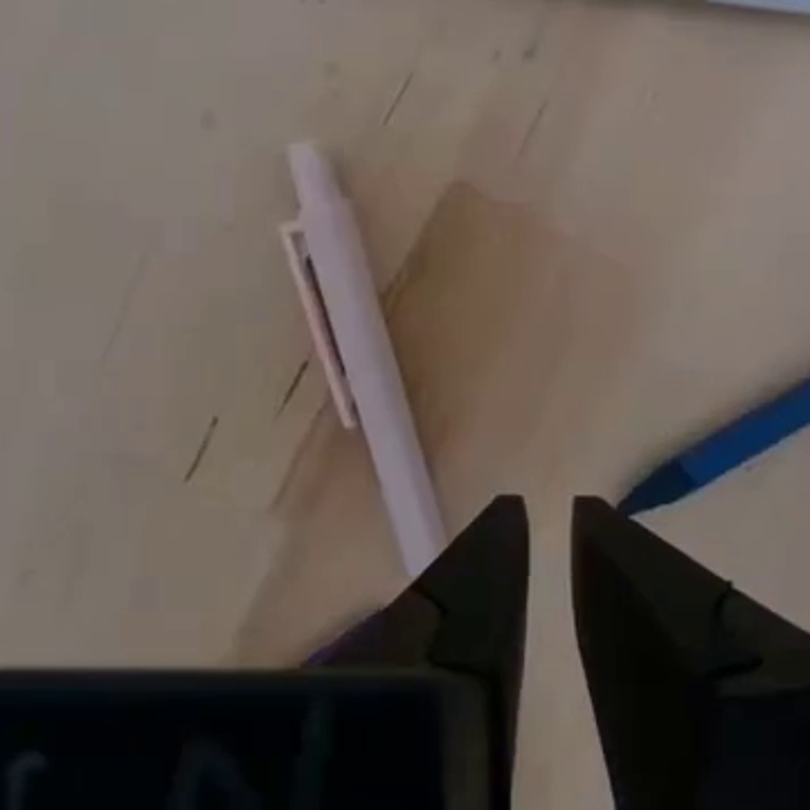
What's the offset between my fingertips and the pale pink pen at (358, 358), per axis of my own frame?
left 1.4 in; up 0.7 in; forward 1.3 in

